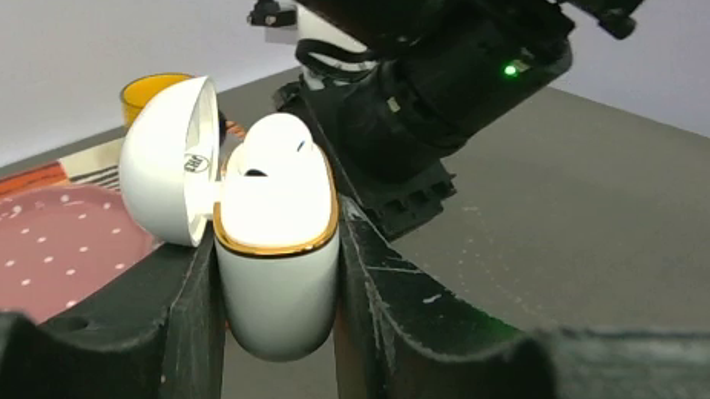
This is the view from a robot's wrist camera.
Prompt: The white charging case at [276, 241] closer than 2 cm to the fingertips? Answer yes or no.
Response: No

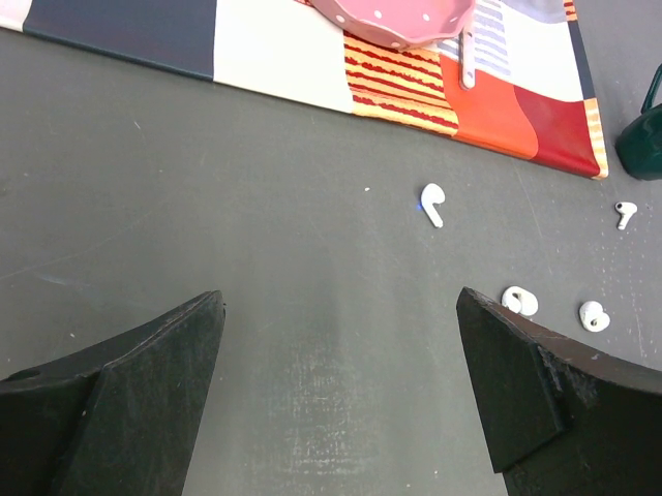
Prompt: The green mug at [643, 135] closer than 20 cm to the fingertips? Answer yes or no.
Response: No

